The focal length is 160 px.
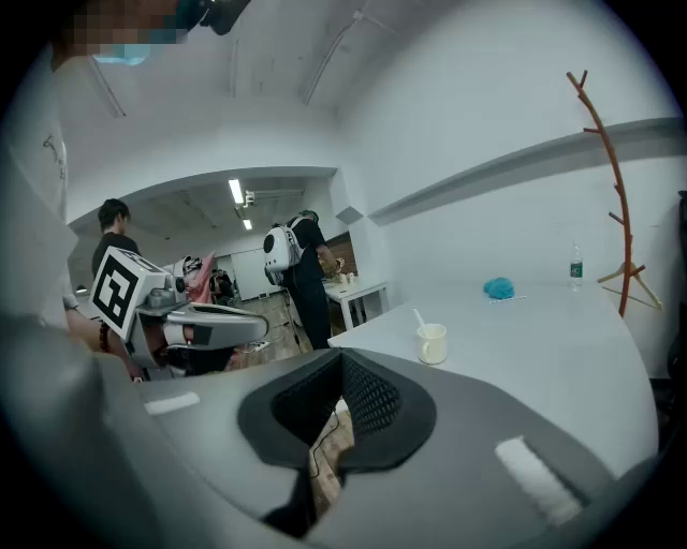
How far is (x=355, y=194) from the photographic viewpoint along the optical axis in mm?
1655

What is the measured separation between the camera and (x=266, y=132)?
4.234ft

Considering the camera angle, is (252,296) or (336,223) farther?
(252,296)

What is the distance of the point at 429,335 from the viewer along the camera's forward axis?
429mm

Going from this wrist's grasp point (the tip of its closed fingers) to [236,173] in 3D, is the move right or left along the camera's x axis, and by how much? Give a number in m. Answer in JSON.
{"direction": "left", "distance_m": 1.027}

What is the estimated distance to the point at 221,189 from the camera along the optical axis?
308.3cm

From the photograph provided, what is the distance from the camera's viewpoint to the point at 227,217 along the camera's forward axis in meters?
4.653

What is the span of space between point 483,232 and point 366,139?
1.412 metres

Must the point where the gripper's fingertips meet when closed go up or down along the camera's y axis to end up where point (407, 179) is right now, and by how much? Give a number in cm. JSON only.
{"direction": "up", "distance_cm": 79.4}

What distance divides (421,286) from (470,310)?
889mm

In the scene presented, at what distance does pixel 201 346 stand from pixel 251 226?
5950 mm

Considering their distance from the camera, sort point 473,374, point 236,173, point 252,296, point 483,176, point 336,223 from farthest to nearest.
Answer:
point 252,296 > point 336,223 > point 236,173 > point 483,176 > point 473,374

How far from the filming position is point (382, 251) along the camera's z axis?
177.2 centimetres

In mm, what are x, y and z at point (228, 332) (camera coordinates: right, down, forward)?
(-111, 60, 131)

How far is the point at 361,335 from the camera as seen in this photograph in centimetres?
66.7

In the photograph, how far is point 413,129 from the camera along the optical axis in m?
0.959

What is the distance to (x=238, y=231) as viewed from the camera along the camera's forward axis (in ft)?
16.062

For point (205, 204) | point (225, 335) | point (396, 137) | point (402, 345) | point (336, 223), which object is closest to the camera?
point (225, 335)

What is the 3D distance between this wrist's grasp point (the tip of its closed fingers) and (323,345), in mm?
1648

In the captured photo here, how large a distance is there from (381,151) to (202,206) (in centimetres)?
477.6

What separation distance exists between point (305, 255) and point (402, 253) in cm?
94.7

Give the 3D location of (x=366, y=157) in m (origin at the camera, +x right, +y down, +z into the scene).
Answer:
(0.233, -1.189, 1.480)

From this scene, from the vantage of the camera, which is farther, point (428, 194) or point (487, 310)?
point (428, 194)

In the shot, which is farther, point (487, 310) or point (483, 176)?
point (483, 176)

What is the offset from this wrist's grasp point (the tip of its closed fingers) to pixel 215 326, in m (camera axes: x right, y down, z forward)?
(-0.111, -0.002, 0.016)

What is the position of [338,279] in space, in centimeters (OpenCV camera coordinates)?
(-6.1, 9.2, 180.0)

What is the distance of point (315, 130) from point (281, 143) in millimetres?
465
